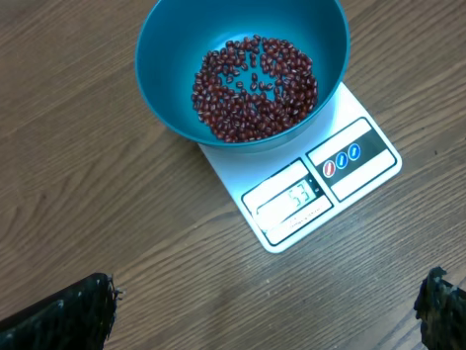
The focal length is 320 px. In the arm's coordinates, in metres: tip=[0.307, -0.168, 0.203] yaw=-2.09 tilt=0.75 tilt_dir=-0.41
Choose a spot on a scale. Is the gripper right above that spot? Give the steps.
Scale: pixel (292, 183)
Going straight down, the gripper lands at: (291, 281)
Error right in the picture ≈ 0.003 m
Error up in the picture ≈ 0.087 m
Picture right, in the arm's axes = (cos(yaw), sin(yaw)) = (cos(-2.09), sin(-2.09)) = (-0.496, -0.868)
Picture up, in the arm's axes = (-sin(yaw), cos(yaw)) = (0.868, -0.496)
Move = error right × picture right + error up × picture up = 0.003 × (-0.496, -0.868) + 0.087 × (0.868, -0.496) = (0.074, -0.046) m
Target = tip + move = (0.307, -0.168) + (0.074, -0.046) = (0.381, -0.214) m
Distance to move = √(0.074² + (-0.046)²) = 0.087 m
Lined up (within 0.02 m)? 0.087 ≥ 0.02, so no
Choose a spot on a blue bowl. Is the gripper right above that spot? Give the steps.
Blue bowl: pixel (189, 28)
Going straight down, the gripper lands at: (291, 281)
Error right in the picture ≈ -0.087 m
Error up in the picture ≈ 0.220 m
Picture right, in the arm's axes = (cos(yaw), sin(yaw)) = (cos(-2.09), sin(-2.09)) = (-0.496, -0.868)
Picture up, in the arm's axes = (-sin(yaw), cos(yaw)) = (0.868, -0.496)
Move = error right × picture right + error up × picture up = -0.087 × (-0.496, -0.868) + 0.220 × (0.868, -0.496) = (0.234, -0.034) m
Target = tip + move = (0.307, -0.168) + (0.234, -0.034) = (0.541, -0.202) m
Distance to move = √(0.234² + (-0.034)²) = 0.236 m
Lined up (within 0.02 m)? 0.236 ≥ 0.02, so no
